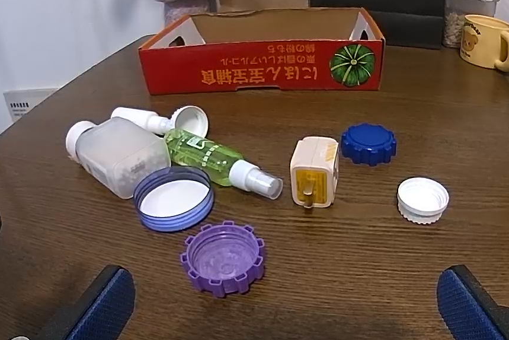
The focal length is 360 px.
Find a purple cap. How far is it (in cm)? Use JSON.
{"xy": [224, 259], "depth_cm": 22.7}
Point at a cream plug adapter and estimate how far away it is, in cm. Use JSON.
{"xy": [314, 170], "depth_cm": 26.3}
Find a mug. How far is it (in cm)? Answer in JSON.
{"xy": [488, 42], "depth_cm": 51.4}
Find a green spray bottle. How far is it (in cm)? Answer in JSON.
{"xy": [218, 158], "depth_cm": 29.5}
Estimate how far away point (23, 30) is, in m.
0.901
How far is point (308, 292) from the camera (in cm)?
21.7
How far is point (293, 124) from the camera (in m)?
0.391
